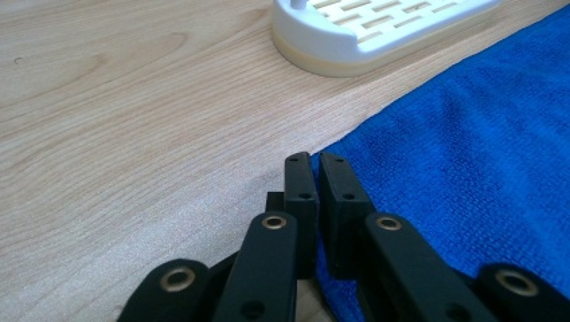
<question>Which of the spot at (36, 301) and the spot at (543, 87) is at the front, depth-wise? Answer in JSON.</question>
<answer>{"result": "spot at (36, 301)"}</answer>
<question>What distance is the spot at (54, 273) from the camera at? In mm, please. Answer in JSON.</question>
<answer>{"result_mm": 94}</answer>
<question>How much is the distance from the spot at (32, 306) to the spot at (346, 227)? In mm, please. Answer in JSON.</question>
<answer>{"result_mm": 97}</answer>
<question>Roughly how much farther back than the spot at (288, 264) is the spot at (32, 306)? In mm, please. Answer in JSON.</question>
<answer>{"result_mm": 31}</answer>
